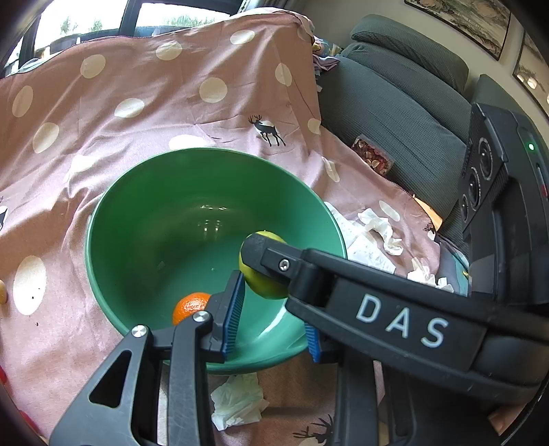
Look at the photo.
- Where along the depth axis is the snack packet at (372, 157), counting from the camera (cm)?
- 49.8 centimeters
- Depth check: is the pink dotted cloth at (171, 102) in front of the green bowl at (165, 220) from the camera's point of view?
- No
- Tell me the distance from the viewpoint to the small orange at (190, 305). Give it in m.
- 0.133 meters
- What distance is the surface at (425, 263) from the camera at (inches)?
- 14.3 inches
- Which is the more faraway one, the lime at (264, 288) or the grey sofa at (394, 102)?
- The grey sofa
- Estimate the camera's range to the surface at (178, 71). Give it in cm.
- 35.5 centimeters
